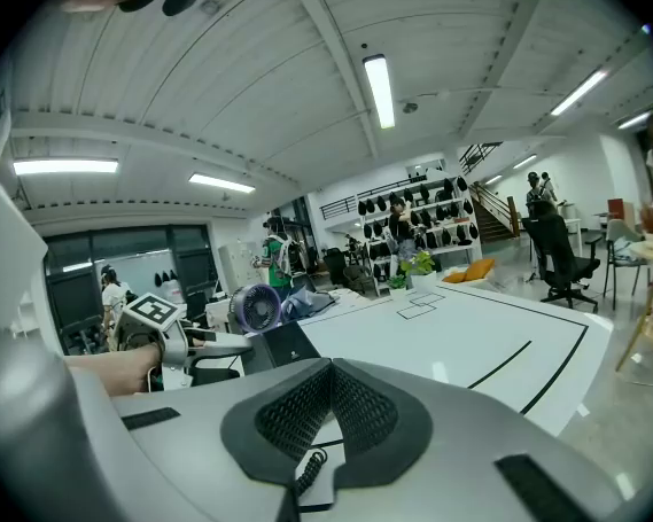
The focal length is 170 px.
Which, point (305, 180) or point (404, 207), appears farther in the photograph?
point (305, 180)

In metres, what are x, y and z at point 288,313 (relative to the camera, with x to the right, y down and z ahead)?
(-0.245, 0.337, 1.077)

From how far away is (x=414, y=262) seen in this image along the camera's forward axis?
1.815 feet

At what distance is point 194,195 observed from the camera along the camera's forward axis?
296.0 cm

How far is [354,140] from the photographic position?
273.0 centimetres

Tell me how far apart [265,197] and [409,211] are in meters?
3.315

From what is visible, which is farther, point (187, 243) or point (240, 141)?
point (187, 243)

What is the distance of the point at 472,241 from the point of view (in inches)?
95.63

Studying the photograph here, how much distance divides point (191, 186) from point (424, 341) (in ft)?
12.563

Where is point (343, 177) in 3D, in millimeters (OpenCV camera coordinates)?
(360, -1834, 3614)

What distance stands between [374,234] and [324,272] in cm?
232.3

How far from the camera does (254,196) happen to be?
153.27 inches

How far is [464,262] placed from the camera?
280.1cm

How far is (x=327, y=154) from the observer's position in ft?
9.916

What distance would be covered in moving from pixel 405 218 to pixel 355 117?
1.591 meters

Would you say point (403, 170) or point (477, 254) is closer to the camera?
point (477, 254)

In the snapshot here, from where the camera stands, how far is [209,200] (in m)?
3.375
